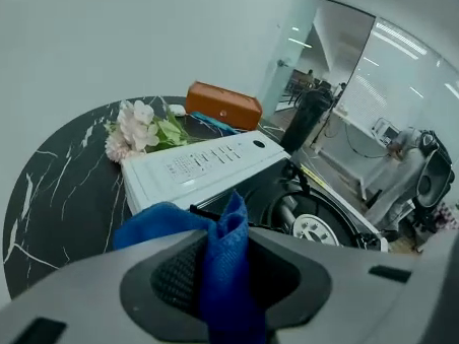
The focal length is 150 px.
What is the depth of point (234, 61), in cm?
119.6
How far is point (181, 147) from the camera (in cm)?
20.2
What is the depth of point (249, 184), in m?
0.181
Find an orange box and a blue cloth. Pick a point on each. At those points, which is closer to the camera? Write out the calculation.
Orange box: at (231, 108), depth ~ 47.0 cm
Blue cloth: at (223, 268), depth ~ 8.2 cm
Compare the depths: 8.2 < 47.0
Answer: blue cloth
